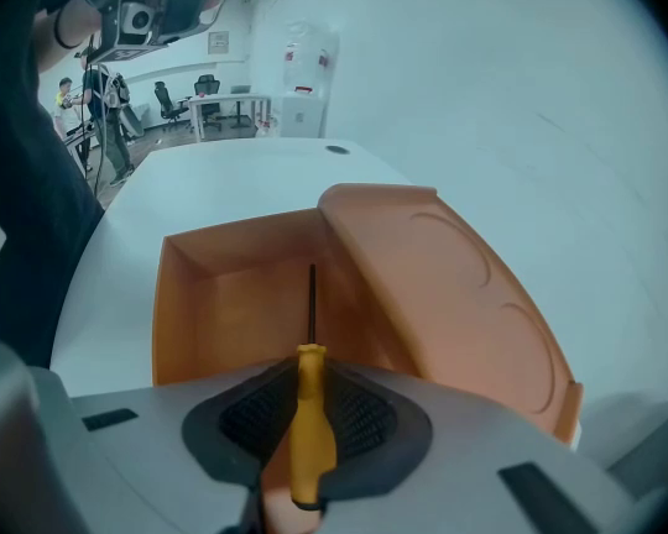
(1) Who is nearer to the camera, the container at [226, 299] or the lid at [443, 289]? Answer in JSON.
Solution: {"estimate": "lid"}
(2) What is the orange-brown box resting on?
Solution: The box is resting on a white table.
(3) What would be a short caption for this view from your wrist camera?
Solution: Gripper holding a screwdriver over an open box
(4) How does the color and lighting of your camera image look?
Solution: The scene is brightly lit with a cool, slightly teal tint.
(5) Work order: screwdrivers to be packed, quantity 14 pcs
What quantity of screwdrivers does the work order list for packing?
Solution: 14 pcs
